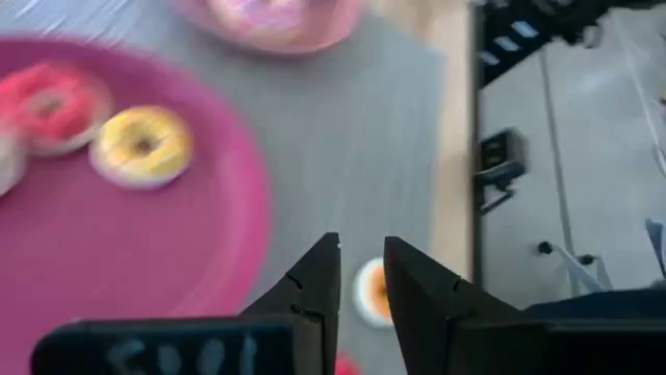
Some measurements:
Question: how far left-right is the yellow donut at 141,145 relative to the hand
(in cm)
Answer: left: 14.0

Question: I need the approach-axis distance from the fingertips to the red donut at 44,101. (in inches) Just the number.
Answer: 4.4

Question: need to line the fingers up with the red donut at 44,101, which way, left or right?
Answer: left

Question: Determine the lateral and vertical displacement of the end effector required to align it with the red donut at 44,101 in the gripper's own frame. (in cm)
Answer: left: 18.8, then up: 3.7

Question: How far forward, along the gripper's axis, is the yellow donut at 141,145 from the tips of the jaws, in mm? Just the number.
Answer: 122

